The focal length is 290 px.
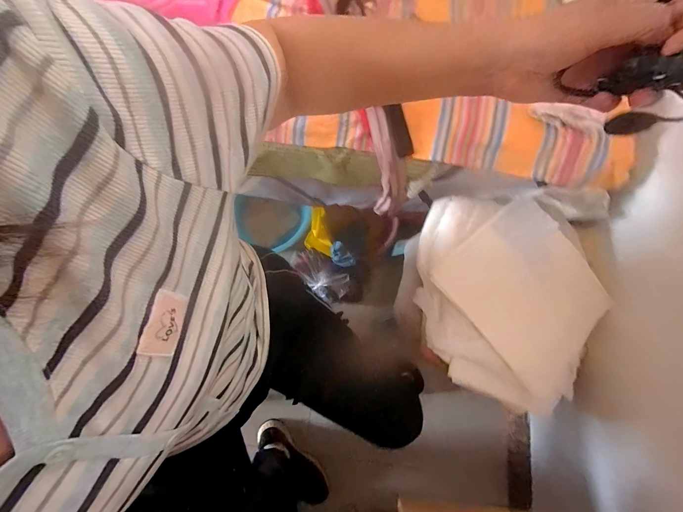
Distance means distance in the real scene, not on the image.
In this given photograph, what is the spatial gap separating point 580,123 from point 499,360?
1.402 feet

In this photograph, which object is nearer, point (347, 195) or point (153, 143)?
point (153, 143)

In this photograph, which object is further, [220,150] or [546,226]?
[546,226]

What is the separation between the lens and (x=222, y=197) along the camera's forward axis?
0.785ft

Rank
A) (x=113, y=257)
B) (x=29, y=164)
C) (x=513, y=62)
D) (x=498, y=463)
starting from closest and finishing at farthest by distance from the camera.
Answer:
(x=29, y=164) < (x=113, y=257) < (x=513, y=62) < (x=498, y=463)

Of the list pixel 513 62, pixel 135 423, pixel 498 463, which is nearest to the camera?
pixel 135 423

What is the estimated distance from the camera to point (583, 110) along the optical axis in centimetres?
47.4

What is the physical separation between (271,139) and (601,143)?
58.0 centimetres

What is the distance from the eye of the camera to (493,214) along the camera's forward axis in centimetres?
56.2

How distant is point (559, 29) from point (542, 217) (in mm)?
445

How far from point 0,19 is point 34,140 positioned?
1.73 inches

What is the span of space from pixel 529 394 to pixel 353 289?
0.53 m

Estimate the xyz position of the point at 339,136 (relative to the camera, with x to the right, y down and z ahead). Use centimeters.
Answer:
(-0.4, -21.8, 52.9)

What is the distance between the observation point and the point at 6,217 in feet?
0.39

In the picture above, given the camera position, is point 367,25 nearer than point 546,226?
Yes

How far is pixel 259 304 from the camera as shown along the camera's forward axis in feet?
1.42

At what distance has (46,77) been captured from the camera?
0.12 m

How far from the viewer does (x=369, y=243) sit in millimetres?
910

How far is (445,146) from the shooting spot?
51.9 centimetres

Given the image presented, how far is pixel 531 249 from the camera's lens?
57.0cm

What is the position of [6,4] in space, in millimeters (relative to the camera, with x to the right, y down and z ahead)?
(-131, -99, 113)

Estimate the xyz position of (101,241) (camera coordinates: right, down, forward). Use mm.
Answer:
(-130, -8, 157)

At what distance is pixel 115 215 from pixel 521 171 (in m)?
0.60
